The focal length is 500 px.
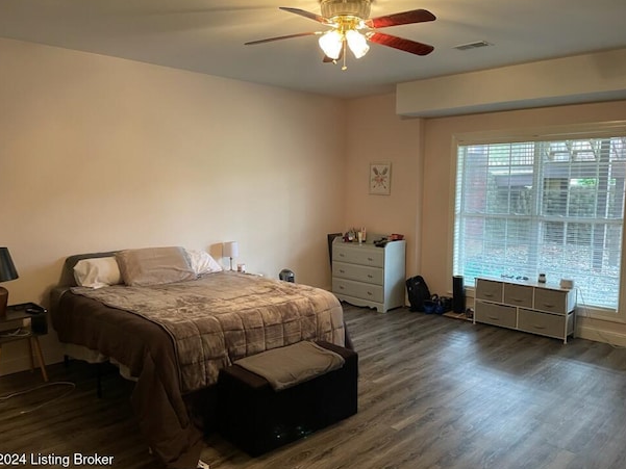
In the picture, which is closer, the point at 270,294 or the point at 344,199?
the point at 270,294

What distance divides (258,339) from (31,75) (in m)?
2.78

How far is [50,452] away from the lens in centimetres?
279

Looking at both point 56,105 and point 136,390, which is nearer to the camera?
point 136,390

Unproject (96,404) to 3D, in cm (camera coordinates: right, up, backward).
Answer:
(-147, -115, -339)

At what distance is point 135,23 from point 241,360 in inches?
93.3

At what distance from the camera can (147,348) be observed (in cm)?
279

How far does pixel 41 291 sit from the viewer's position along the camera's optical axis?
4.05 meters

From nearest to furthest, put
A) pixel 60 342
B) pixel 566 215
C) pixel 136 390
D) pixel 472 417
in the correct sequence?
pixel 136 390
pixel 472 417
pixel 60 342
pixel 566 215

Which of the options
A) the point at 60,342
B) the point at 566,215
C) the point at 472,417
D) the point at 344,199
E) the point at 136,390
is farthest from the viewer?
the point at 344,199

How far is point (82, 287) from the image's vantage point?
12.9ft

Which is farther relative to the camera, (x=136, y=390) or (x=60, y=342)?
(x=60, y=342)

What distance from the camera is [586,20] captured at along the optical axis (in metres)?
3.27

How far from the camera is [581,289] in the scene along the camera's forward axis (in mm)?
4880

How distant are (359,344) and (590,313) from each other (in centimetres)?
227

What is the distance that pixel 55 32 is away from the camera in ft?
11.9

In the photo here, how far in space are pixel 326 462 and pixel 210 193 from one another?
3.17 m

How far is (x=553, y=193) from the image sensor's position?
5.02m

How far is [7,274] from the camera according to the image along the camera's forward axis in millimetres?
3536

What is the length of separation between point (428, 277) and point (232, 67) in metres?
3.33

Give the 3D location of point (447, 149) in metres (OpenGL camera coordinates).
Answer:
(1.56, 0.99, -5.75)

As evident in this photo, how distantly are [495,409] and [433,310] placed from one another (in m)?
2.41

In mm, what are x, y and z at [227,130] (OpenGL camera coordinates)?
(-897, 1094, -5218)
